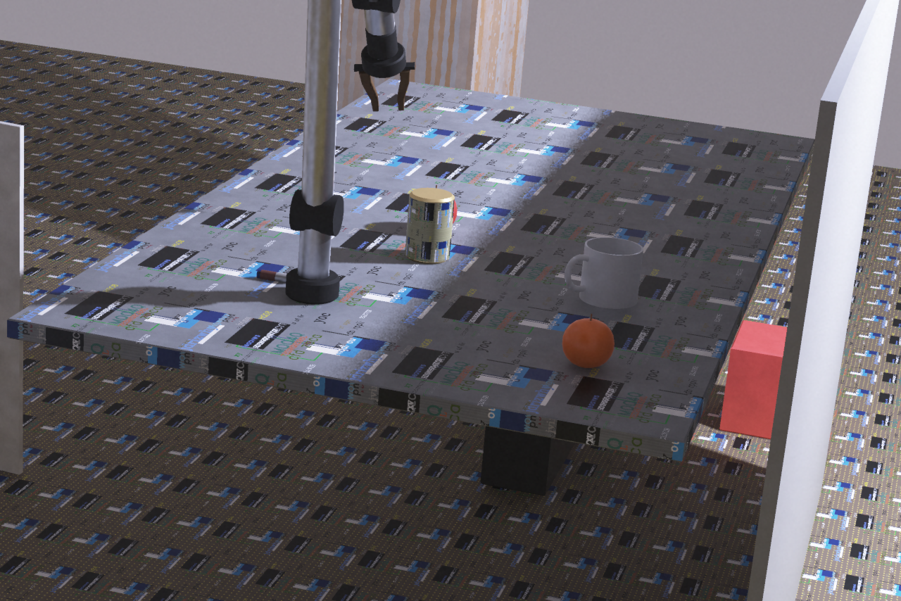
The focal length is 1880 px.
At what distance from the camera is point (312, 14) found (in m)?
2.68

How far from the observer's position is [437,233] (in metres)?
3.04

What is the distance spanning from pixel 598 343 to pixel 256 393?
208.7 centimetres

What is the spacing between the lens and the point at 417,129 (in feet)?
12.74

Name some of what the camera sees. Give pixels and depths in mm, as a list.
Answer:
- mug (608, 272): 2901 mm

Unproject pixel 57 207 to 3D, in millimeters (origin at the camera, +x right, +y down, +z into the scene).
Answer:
(-1232, -290, 5887)

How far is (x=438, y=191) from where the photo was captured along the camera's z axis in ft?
10.05

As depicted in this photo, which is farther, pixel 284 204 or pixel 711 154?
pixel 711 154

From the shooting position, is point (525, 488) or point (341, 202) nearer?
point (341, 202)

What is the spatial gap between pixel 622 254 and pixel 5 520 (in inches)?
61.55

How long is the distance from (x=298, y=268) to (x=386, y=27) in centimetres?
46.2

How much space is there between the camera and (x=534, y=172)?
3.64 meters

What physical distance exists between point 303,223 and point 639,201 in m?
0.91

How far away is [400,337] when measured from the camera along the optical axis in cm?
272.6

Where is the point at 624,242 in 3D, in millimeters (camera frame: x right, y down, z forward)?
(274, -92, 2971)

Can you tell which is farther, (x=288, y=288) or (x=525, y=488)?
(x=525, y=488)

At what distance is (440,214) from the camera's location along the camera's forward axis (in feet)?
9.93

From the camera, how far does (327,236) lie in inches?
110.99
